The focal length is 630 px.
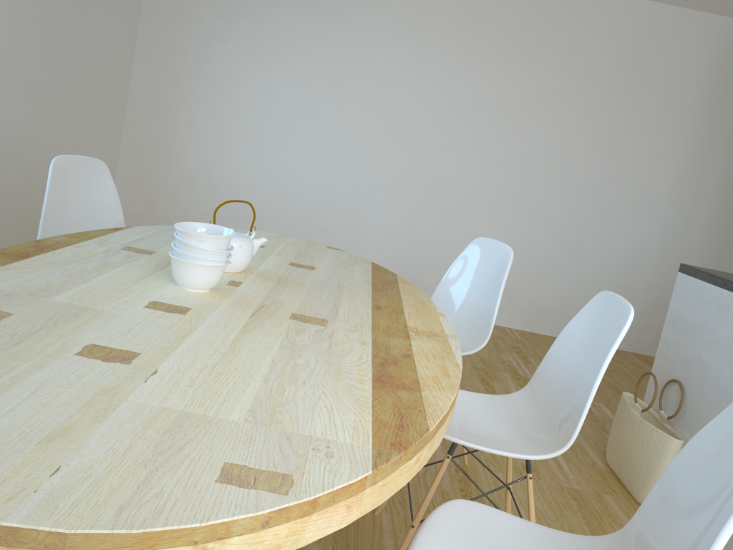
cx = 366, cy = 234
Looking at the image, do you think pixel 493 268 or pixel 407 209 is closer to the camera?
pixel 493 268

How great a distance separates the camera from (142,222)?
5060 millimetres

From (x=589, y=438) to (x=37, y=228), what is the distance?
3.42m

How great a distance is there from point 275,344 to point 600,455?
2.22 metres

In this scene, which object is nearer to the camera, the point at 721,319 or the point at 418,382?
the point at 418,382

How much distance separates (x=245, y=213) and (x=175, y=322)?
3.79m

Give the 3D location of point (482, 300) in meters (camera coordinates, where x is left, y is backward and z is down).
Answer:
(-0.48, -2.60, 0.27)

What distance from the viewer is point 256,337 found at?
132 cm

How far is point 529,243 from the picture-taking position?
16.6ft

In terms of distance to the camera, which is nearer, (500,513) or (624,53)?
(500,513)

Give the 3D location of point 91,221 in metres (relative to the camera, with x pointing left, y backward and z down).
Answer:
(1.17, -2.69, -0.06)

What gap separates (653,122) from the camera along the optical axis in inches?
194

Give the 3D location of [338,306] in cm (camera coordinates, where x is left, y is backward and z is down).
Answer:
(8, -172, 19)

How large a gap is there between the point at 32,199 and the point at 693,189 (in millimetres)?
4739

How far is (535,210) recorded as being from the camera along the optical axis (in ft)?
16.5

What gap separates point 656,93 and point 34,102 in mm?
4353

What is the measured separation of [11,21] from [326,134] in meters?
2.30

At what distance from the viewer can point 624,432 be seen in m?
2.70

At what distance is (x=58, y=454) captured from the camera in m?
0.75

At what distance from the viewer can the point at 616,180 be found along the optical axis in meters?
4.99

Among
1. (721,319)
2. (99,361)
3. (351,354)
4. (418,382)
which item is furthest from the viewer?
(721,319)

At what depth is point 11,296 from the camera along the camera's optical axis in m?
1.27

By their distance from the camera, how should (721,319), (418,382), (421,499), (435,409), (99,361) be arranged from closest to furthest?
(99,361), (435,409), (418,382), (421,499), (721,319)
